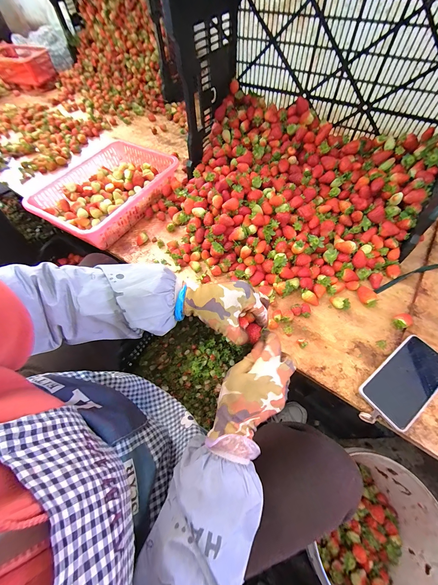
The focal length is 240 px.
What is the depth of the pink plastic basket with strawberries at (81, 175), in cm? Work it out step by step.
Edges: (60, 229), (174, 156)
Actual size ≈ 37.5 cm
Apparent size = √((174 − 60)² + (229 − 156)²) = 135 px
Distance = focal length × actual size / apparent size = 240 × 37.5 / 135 = 66.7 cm
